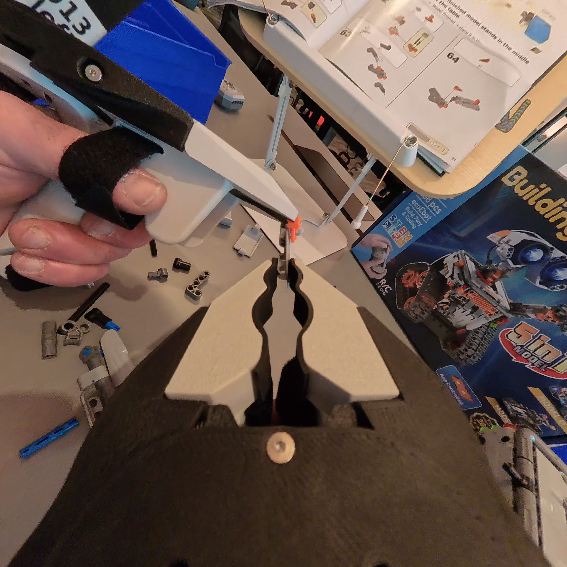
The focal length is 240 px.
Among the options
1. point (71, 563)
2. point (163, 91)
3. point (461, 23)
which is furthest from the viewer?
point (163, 91)

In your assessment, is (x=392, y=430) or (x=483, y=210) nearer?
(x=392, y=430)

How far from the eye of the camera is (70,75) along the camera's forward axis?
8.9 cm

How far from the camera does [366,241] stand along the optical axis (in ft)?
1.275

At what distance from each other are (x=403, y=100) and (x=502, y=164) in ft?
0.434

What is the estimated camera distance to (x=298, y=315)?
4.33 inches

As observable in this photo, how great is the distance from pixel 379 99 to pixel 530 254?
222 millimetres

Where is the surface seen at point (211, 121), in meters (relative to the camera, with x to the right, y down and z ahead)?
(-0.133, -0.301, 0.441)

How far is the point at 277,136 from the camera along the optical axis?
1.194 ft

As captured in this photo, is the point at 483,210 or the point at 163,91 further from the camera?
the point at 163,91

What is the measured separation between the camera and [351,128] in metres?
0.255

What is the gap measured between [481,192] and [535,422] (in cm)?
25.5

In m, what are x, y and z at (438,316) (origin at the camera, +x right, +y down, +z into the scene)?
(0.205, 0.044, 0.315)

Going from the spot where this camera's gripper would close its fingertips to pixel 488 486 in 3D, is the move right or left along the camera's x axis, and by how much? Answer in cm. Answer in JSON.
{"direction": "right", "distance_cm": 4.0}

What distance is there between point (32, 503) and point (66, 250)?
12.8 centimetres

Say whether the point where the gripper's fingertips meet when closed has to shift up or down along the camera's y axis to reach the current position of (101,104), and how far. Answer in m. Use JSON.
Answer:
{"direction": "up", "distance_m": 0.060}

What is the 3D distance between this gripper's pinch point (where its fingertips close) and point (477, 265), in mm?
261

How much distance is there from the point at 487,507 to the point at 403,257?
0.339 metres

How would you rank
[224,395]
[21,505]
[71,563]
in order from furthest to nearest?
[21,505]
[224,395]
[71,563]

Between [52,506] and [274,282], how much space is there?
9.7 cm

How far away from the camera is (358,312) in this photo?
0.300ft

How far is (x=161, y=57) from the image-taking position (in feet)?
0.956

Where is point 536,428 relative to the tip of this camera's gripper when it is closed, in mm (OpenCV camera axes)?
(267, 168, 99)

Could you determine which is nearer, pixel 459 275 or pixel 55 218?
pixel 55 218

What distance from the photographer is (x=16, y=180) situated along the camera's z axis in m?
0.107

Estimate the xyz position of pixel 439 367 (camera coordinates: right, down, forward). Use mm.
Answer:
(209, 113, 320)

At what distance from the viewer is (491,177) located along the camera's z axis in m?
0.267
